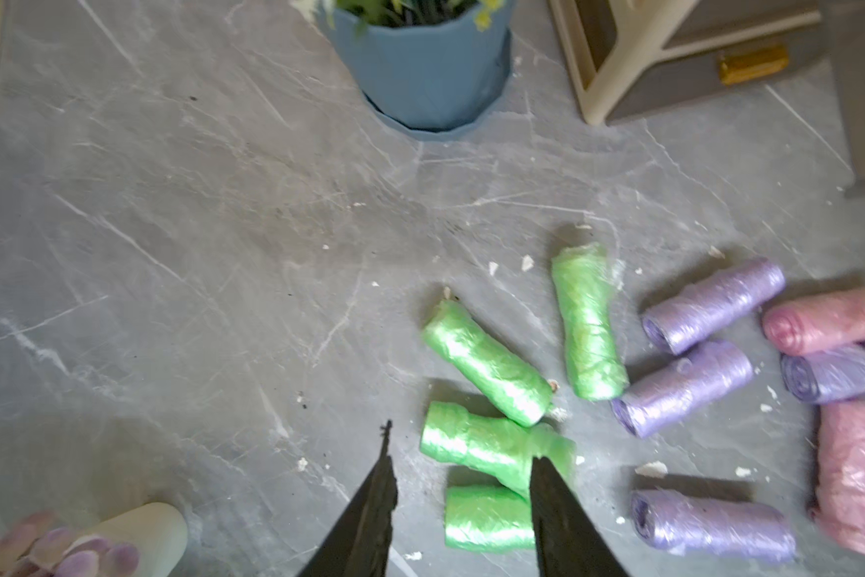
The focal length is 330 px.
If this camera image were flipped horizontally twice, which side of the potted plant located at x=424, y=52 would the stored lilac roll located at x=714, y=302 be on: right or left?
right
Once the picture is rotated 180 degrees, which would have the larger top-origin y pixel value, the stored lilac roll located at x=714, y=302 or the potted plant located at x=424, y=52?
the potted plant
If you ran a tape measure from the lens to each object, which of the stored lilac roll located at x=714, y=302 or the potted plant located at x=424, y=52 would give the smaller reading?
the potted plant
If the photo were rotated 90 degrees clockwise, which would be further left: the stored lilac roll located at x=714, y=302 or the potted plant located at x=424, y=52?
the stored lilac roll
To slide the pink roll located at x=820, y=322 to the horizontal centre of the photo, which way should it move, left or right?
left
If the pink roll located at x=820, y=322 were moved slightly leftward in the frame, would it get farther from the potted plant located at x=424, y=52 in the image?
no
